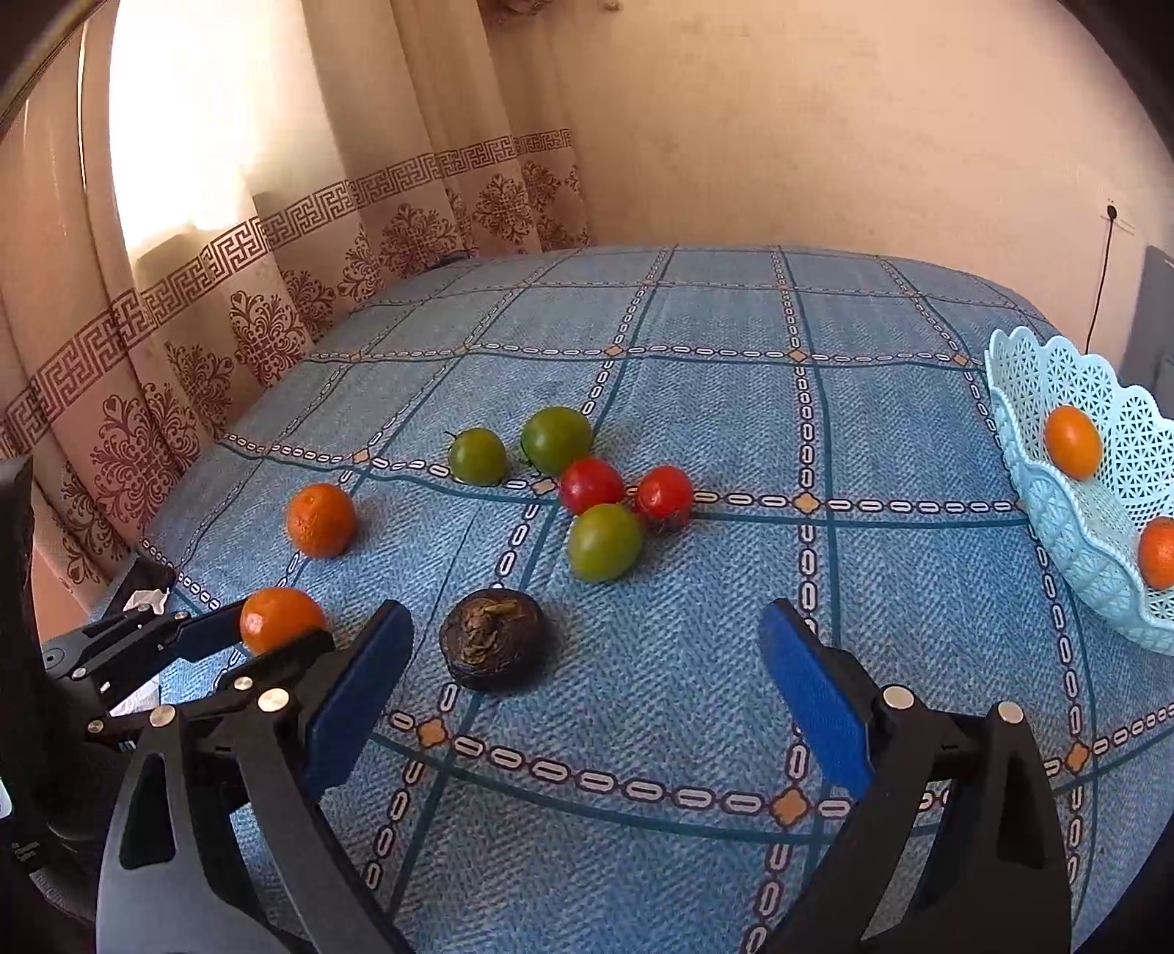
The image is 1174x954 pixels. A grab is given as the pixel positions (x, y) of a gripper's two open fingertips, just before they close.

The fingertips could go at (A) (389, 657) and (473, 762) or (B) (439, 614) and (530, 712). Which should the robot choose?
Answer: B

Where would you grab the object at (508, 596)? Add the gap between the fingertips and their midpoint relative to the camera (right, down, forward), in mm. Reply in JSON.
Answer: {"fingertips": [[432, 694], [561, 593]], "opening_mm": 63, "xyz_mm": [-32, 61, 159]}

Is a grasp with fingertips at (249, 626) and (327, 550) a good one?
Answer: No

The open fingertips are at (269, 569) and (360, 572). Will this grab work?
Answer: No

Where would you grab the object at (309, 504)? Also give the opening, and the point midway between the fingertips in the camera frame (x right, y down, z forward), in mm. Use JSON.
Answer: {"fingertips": [[290, 568], [369, 493]], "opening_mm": 61, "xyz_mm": [-133, 26, 211]}

